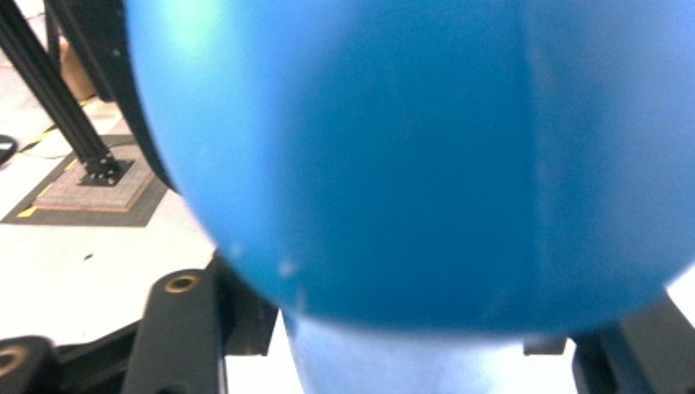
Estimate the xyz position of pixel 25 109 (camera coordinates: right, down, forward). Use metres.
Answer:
(-1.960, -0.531, 2.158)

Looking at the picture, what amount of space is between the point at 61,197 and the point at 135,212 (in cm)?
37.6

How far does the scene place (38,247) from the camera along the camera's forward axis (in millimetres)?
1300

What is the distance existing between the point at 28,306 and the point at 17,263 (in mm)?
235

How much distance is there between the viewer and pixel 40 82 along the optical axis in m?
1.293

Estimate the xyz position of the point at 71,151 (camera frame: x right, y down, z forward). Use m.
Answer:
(-1.387, -0.224, 1.778)

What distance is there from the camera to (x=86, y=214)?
141.8 cm

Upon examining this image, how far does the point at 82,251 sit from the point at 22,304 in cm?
22.3

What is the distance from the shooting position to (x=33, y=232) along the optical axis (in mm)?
1354

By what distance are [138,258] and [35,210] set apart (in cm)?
61.2

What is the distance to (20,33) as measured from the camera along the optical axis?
3.946 ft

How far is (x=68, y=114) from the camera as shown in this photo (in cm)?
139.1

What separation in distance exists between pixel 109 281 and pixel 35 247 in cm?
39.5

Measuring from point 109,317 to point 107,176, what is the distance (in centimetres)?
75.3

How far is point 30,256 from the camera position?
4.150 ft

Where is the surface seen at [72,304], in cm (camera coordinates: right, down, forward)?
(-85.6, 33.8, 110.5)

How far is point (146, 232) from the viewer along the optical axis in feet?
4.373

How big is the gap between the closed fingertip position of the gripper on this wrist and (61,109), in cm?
171.7

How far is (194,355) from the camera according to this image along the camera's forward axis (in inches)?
2.42
